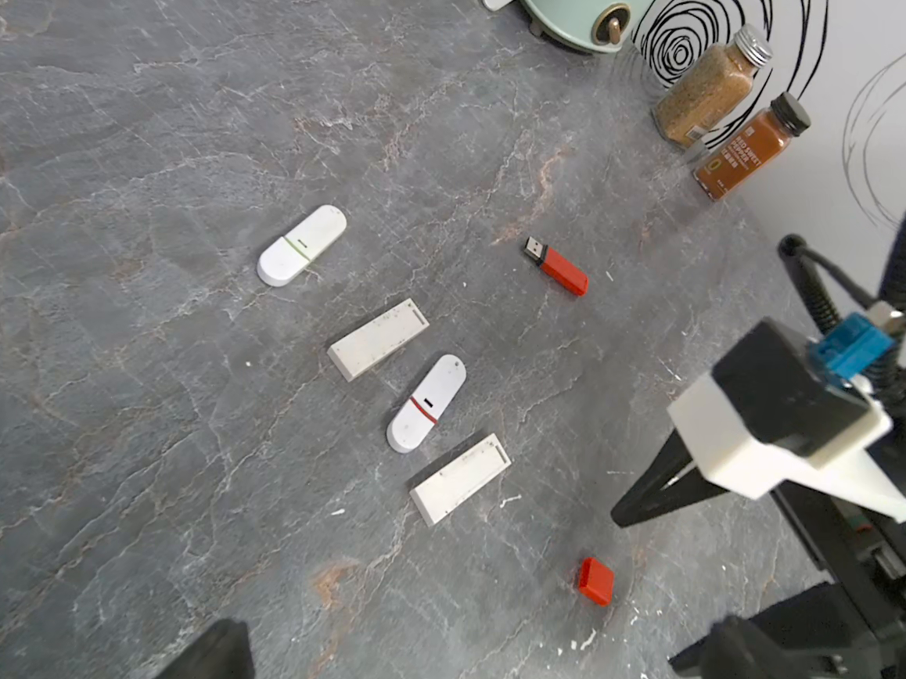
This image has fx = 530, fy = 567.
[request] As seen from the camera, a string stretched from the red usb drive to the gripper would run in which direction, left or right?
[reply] left
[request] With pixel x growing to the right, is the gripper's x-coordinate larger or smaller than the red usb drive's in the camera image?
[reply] smaller
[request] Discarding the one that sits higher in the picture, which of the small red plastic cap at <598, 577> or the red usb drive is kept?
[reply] the small red plastic cap
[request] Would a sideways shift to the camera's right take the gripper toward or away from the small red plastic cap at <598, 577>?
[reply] toward
